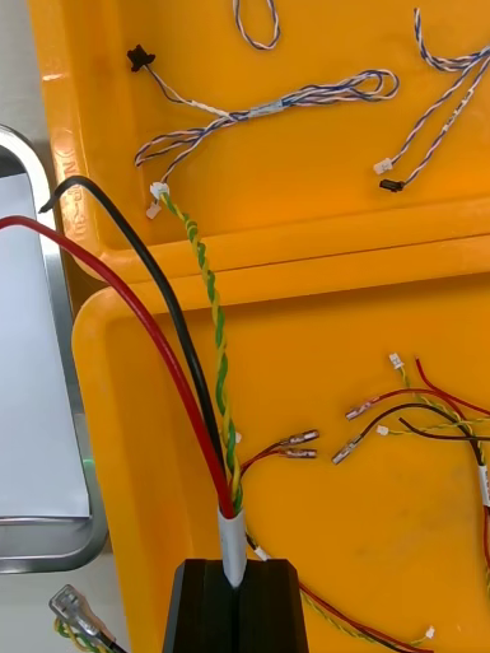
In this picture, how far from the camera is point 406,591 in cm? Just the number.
29.9
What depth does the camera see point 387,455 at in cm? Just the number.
28.8
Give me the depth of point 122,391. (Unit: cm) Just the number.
24.5
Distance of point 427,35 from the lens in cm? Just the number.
25.5
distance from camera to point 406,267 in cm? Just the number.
21.2
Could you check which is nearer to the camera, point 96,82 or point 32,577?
point 96,82
